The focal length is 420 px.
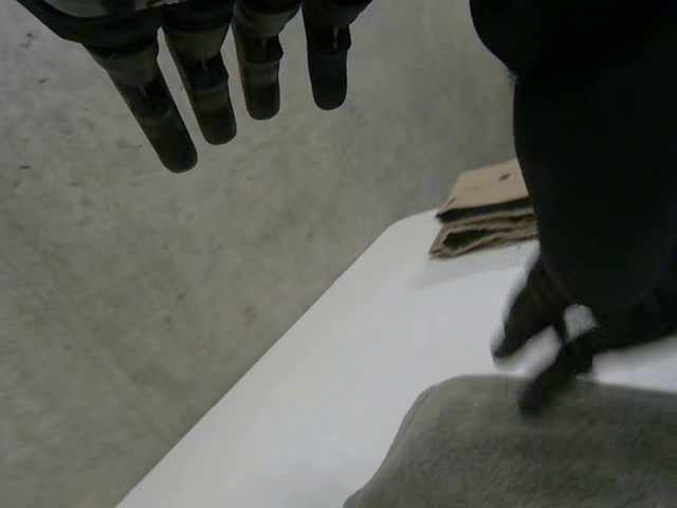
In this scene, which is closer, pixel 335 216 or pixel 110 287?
pixel 110 287

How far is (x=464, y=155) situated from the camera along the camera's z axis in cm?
126.3

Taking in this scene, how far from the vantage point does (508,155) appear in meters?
1.462

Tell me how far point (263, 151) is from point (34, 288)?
43.0 centimetres

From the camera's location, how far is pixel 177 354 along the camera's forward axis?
0.628 meters

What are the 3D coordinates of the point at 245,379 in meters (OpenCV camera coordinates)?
(-0.152, 0.197, 0.672)

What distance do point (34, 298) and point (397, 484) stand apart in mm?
503

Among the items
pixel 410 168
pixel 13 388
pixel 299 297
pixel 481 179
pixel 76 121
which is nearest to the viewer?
pixel 13 388

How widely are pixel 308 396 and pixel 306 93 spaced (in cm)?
62.8

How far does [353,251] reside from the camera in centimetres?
90.1

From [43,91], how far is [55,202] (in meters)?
0.154

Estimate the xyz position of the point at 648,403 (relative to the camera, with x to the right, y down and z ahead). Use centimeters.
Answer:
(19.0, 9.0, 25.3)

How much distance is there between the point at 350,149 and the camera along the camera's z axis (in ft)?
3.079

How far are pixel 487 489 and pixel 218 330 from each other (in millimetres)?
516

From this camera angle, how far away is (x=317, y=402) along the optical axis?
0.497 meters

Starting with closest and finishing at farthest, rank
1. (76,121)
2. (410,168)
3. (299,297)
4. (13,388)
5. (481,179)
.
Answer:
(13,388), (76,121), (481,179), (299,297), (410,168)

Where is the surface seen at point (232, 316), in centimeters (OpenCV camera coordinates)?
(-18.0, 10.0, 69.6)

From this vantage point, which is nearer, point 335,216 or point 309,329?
point 309,329

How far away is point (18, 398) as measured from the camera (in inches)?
19.61

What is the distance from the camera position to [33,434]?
0.503m

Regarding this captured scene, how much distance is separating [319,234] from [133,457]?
1.612 ft

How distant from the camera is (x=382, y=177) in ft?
3.272

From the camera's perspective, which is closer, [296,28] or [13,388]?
[13,388]
